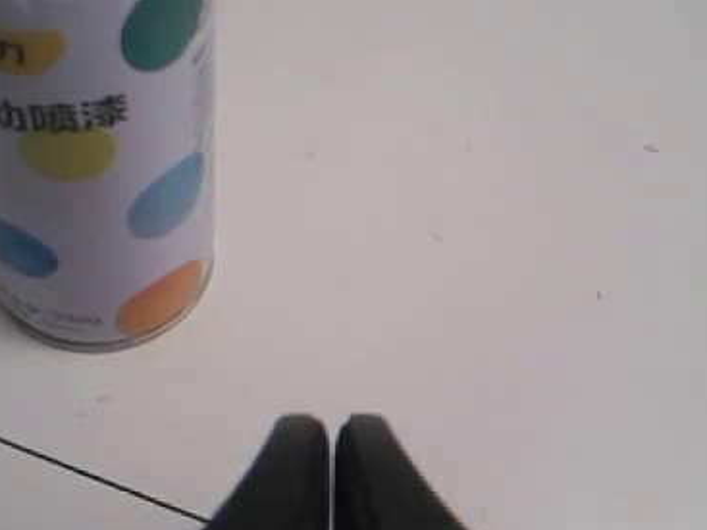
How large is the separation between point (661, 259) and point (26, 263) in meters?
0.187

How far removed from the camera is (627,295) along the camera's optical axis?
286 millimetres

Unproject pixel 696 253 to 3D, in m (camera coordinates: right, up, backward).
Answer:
(0.105, 0.004, -0.298)

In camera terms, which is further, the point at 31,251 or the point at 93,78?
the point at 31,251

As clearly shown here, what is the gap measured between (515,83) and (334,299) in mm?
109

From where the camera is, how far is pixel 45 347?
250mm

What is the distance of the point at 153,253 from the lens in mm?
221

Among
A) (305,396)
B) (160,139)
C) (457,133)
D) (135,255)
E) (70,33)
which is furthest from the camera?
(457,133)

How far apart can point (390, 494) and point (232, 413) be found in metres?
0.155

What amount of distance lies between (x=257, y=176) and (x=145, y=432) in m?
0.089

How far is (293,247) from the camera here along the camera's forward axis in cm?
27.8

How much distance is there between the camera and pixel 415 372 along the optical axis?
0.262 metres

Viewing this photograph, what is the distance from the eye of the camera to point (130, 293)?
0.752 ft

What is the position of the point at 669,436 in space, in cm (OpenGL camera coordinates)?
(8.6, -4.7, -26.3)

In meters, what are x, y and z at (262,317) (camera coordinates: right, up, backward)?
(-0.025, -0.015, -0.264)

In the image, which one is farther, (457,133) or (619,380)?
(457,133)

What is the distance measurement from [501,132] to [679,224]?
63 mm

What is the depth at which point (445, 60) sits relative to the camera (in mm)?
327

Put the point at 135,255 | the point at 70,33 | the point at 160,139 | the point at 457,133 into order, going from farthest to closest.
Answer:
the point at 457,133, the point at 135,255, the point at 160,139, the point at 70,33

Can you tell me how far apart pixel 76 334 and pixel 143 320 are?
0.017m

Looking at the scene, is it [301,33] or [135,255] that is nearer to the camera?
[135,255]

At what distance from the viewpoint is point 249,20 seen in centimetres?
32.4

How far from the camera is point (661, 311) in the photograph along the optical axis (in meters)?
0.285
